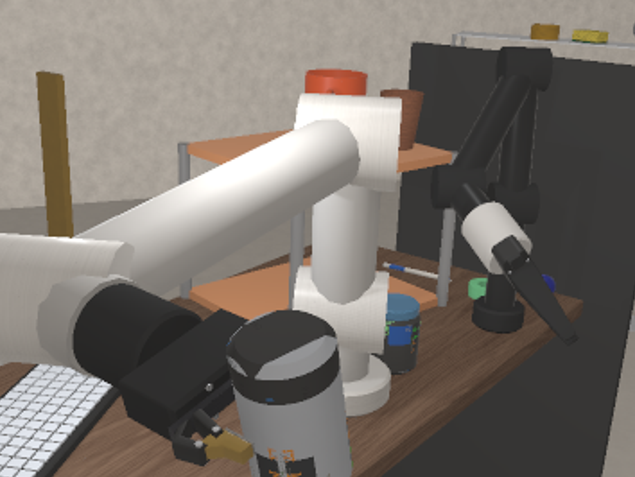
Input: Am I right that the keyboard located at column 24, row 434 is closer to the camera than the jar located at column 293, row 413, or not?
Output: no
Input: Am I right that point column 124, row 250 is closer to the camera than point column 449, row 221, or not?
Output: yes
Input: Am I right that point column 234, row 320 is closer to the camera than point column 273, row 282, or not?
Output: yes
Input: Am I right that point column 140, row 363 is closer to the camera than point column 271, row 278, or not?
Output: yes
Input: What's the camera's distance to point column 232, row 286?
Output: Close to 142.8 centimetres.
